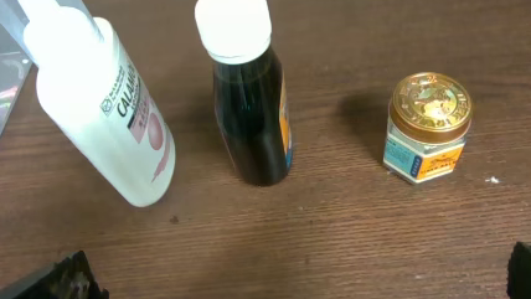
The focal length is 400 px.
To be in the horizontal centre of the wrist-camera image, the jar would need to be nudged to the left.
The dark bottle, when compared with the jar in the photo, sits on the left.
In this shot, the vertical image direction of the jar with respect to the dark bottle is down.
